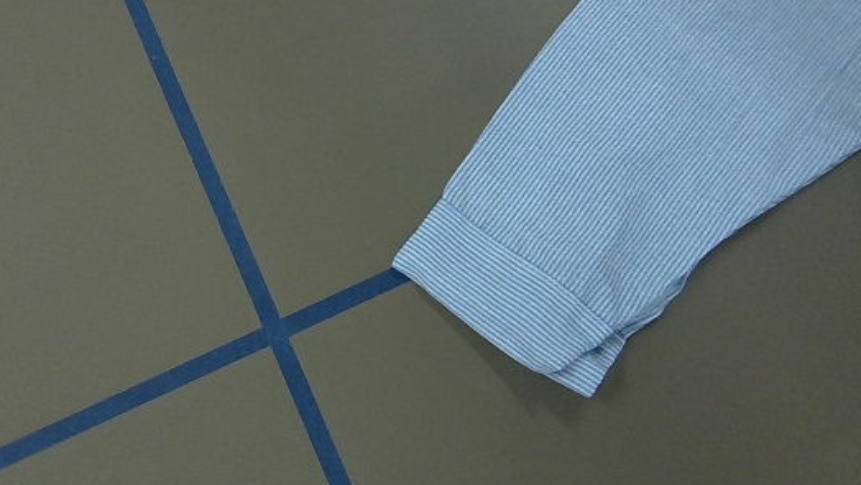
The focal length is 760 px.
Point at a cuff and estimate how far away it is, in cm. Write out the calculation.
Location: (508, 300)
Endpoints: (416, 234), (607, 371)
Span in the image = sqrt((607 - 416)^2 + (371 - 234)^2) = 235 px
Physical span: about 11.3 cm
Distance from the camera = focal length * physical span / span in the image = 760 * 11.3 / 235 = 36.5 cm
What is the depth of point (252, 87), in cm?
41.7
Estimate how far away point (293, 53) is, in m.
0.421
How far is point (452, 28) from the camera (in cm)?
42.2
